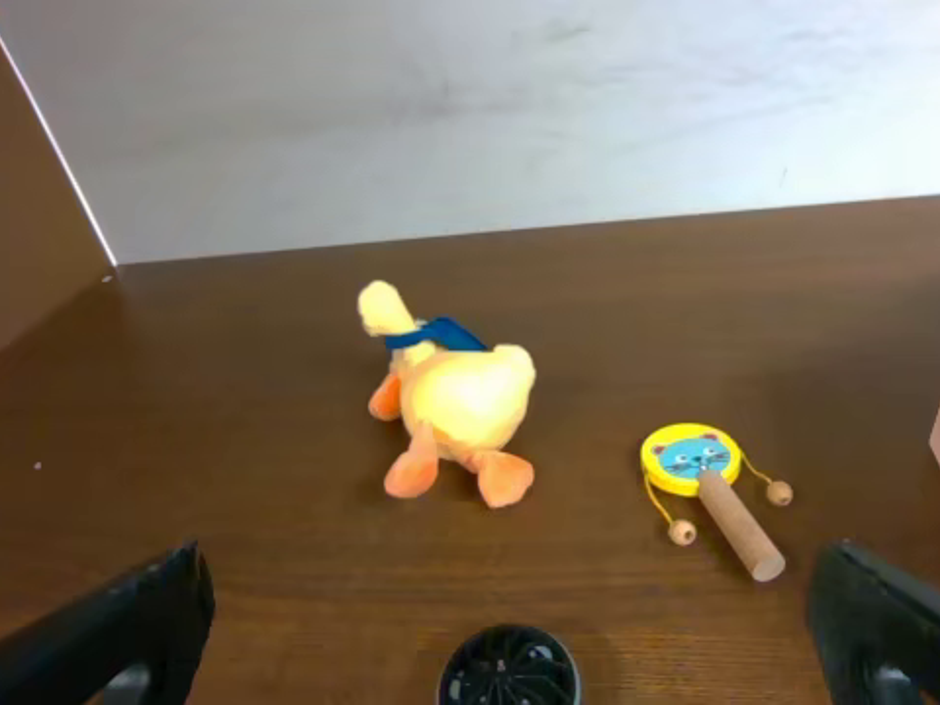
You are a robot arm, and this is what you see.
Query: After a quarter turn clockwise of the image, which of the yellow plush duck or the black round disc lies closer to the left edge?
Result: The black round disc.
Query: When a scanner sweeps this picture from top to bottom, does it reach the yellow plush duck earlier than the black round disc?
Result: Yes.
